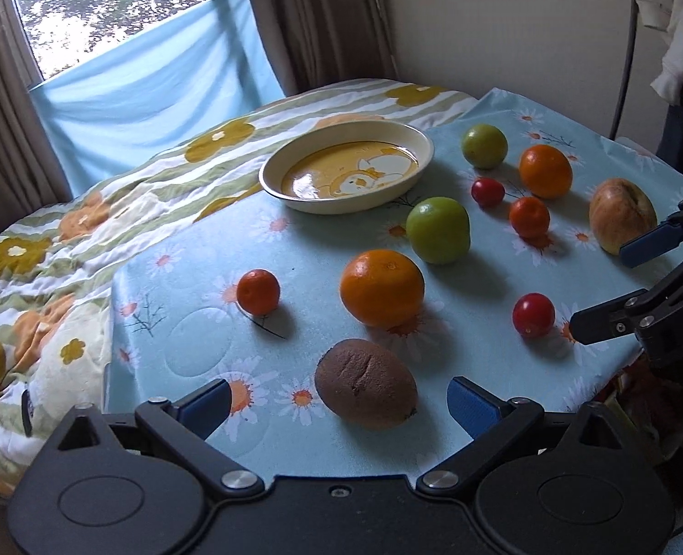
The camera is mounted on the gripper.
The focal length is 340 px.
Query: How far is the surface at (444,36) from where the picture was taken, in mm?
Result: 1047 millimeters.
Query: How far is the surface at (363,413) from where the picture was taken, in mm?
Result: 176 millimeters.
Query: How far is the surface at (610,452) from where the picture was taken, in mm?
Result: 54 millimeters.
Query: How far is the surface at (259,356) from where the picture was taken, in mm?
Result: 248 millimeters.
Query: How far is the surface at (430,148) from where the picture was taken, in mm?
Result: 345 millimeters.
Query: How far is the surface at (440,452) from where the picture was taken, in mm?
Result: 175 millimeters.
